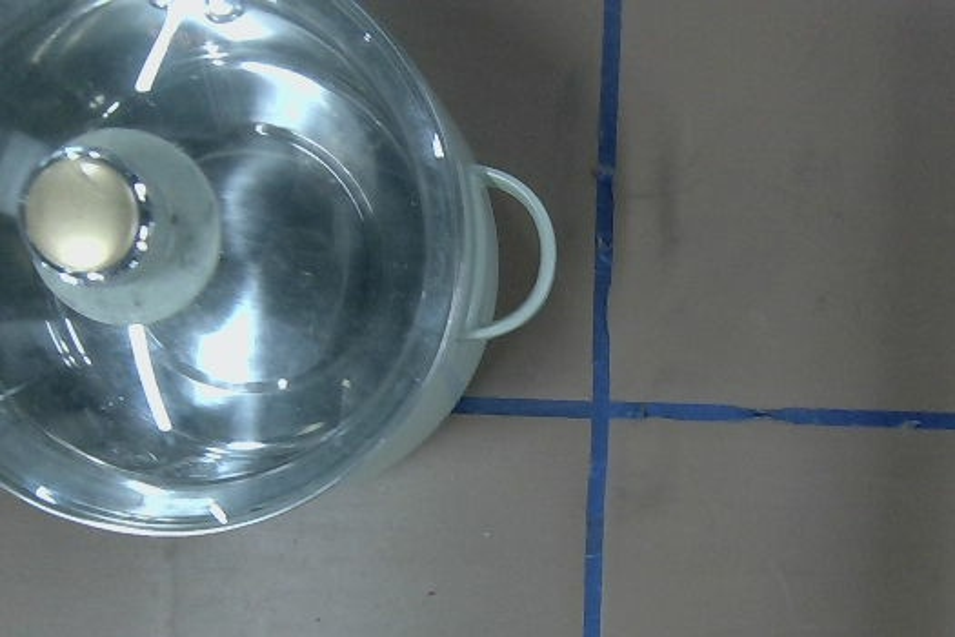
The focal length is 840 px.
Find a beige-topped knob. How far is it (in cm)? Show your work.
Position in the image: (82, 213)
Opposite edges: (24, 215), (140, 215)
Apparent size = 140 − 24 = 116 px
True size ≈ 3.8 cm
Distance = focal length × true size ÷ apparent size = 840 × 3.8 ÷ 116 = 27.5 cm
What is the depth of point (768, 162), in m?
0.469
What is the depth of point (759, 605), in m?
0.491
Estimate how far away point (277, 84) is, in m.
0.403
